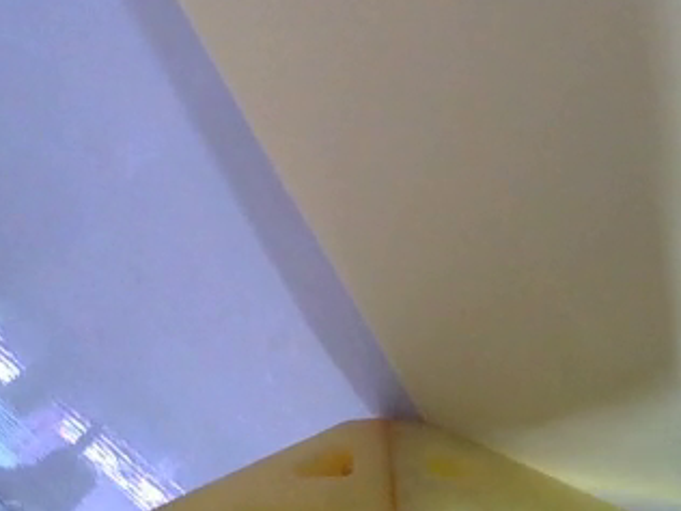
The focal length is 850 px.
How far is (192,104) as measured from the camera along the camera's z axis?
0.083 meters

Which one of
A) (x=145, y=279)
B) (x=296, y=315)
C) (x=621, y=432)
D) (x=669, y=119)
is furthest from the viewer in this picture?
(x=145, y=279)

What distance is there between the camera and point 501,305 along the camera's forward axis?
70 millimetres

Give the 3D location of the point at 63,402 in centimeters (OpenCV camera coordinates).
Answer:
(-5.7, 3.0, 18.1)

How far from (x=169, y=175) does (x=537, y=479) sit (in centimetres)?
4.9

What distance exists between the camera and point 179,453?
149 mm

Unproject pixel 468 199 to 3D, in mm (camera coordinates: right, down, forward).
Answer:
(10, -4, 65)

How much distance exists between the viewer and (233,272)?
9.7 cm

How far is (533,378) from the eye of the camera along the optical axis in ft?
0.241

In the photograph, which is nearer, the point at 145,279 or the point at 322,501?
the point at 322,501

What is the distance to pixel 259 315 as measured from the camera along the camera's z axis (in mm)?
100

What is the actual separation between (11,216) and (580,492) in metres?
0.099

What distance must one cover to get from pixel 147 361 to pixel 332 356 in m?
0.048

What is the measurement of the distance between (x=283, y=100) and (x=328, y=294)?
2.2 centimetres

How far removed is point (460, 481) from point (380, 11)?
4.3 centimetres

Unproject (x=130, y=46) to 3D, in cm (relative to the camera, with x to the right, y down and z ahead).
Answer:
(-2.1, -2.1, 8.4)

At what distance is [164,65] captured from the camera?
8.2 cm

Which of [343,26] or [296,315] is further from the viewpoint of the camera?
[296,315]

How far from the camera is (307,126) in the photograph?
0.239 ft

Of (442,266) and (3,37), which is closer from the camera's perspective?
(442,266)

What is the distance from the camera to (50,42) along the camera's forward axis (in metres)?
0.094

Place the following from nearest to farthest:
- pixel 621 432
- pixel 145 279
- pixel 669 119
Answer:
1. pixel 669 119
2. pixel 621 432
3. pixel 145 279
